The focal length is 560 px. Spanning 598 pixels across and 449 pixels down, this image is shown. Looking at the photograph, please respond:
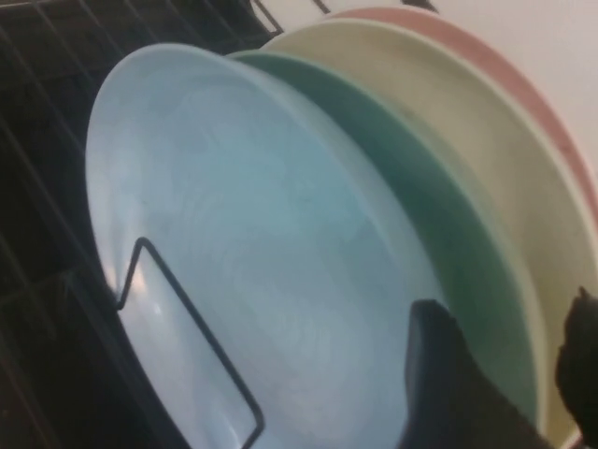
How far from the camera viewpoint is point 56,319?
27.7cm

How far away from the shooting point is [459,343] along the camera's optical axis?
9.3 centimetres

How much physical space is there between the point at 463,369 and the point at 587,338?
0.039 m

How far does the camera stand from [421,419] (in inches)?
2.80

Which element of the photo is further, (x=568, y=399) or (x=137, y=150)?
(x=137, y=150)

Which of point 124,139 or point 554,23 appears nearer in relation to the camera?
point 124,139

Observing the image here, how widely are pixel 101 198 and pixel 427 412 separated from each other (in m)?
0.209

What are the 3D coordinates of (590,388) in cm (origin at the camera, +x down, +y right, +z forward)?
(3.0, 5.7, 10.8)

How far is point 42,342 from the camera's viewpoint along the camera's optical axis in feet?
0.885

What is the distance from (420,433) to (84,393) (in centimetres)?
23.2

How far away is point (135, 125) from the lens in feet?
0.708

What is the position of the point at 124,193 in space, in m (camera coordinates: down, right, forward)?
(-0.016, -0.072, 0.245)

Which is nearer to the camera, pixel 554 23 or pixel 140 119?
pixel 140 119

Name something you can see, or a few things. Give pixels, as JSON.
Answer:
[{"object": "mint-green plate", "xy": [448, 215]}, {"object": "blue plate", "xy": [263, 253]}]

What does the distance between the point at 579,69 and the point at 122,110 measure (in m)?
0.255

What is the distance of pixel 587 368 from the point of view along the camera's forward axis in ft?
0.356

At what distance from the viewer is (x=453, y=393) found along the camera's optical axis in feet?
0.255

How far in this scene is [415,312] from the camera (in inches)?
4.33
